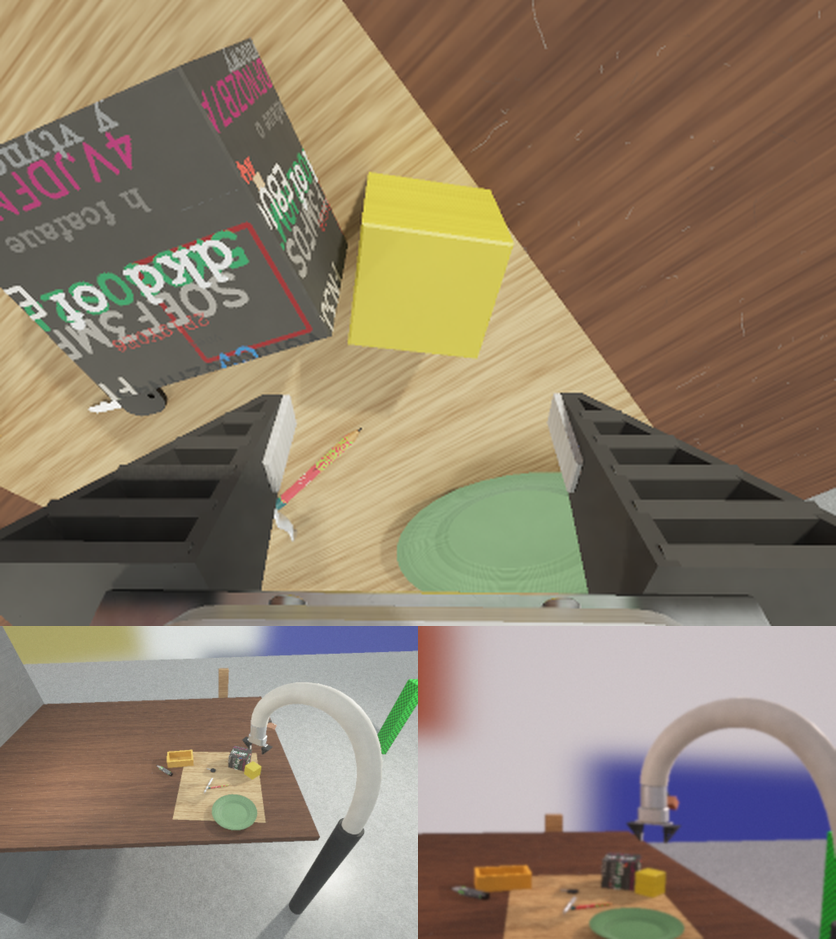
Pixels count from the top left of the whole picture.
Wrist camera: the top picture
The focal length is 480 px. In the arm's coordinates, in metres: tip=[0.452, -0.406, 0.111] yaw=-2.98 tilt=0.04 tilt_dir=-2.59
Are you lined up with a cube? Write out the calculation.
Cube: pixel (428, 266)
Spot straight below the gripper: (412, 258)
Error right in the image: about 0.006 m
Error up in the image: about -0.004 m
Image right, in the arm's axes = (cos(yaw), sin(yaw)) = (cos(-2.98), sin(-2.98)) = (-0.987, -0.161)
Image up, in the arm's axes = (-sin(yaw), cos(yaw)) = (0.161, -0.987)
Move = error right * image right + error up * image up = 0.006 * (-0.987, -0.161) + (-0.004) * (0.161, -0.987) = (-0.007, 0.003) m
Target = tip + move = (0.452, -0.406) + (-0.007, 0.003) = (0.445, -0.403) m
Distance to move = sqrt((-0.007)^2 + 0.003^2) = 0.008 m
Lined up (within 0.02 m)? 0.008 < 0.02, so yes
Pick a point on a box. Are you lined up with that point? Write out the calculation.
Box: pixel (155, 227)
Spot straight below the gripper: (412, 258)
Error right in the image: about -0.074 m
Error up in the image: about 0.023 m
Image right, in the arm's axes = (cos(yaw), sin(yaw)) = (cos(-2.98), sin(-2.98)) = (-0.987, -0.161)
Image up, in the arm's axes = (-sin(yaw), cos(yaw)) = (0.161, -0.987)
Move = error right * image right + error up * image up = -0.074 * (-0.987, -0.161) + 0.023 * (0.161, -0.987) = (0.077, -0.011) m
Target = tip + move = (0.452, -0.406) + (0.077, -0.011) = (0.529, -0.417) m
Distance to move = sqrt(0.077^2 + (-0.011)^2) = 0.078 m
Lined up (within 0.02 m)? 0.078 >= 0.02, so no
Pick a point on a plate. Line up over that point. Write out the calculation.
Plate: pixel (496, 538)
Spot straight below the gripper: (412, 258)
Error right in the image: about 0.059 m
Error up in the image: about -0.267 m
Image right, in the arm's axes = (cos(yaw), sin(yaw)) = (cos(-2.98), sin(-2.98)) = (-0.987, -0.161)
Image up, in the arm's axes = (-sin(yaw), cos(yaw)) = (0.161, -0.987)
Move = error right * image right + error up * image up = 0.059 * (-0.987, -0.161) + (-0.267) * (0.161, -0.987) = (-0.101, 0.254) m
Target = tip + move = (0.452, -0.406) + (-0.101, 0.254) = (0.351, -0.152) m
Distance to move = sqrt((-0.101)^2 + 0.254^2) = 0.273 m
Lined up already (within 0.02 m)? 0.273 >= 0.02, so no
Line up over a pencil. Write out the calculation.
Pencil: pixel (316, 469)
Spot straight below the gripper: (412, 258)
Error right in the image: about -0.063 m
Error up in the image: about -0.174 m
Image right, in the arm's axes = (cos(yaw), sin(yaw)) = (cos(-2.98), sin(-2.98)) = (-0.987, -0.161)
Image up, in the arm's axes = (-sin(yaw), cos(yaw)) = (0.161, -0.987)
Move = error right * image right + error up * image up = -0.063 * (-0.987, -0.161) + (-0.174) * (0.161, -0.987) = (0.034, 0.182) m
Target = tip + move = (0.452, -0.406) + (0.034, 0.182) = (0.486, -0.224) m
Distance to move = sqrt(0.034^2 + 0.182^2) = 0.185 m
Lined up already (within 0.02 m)? 0.185 >= 0.02, so no
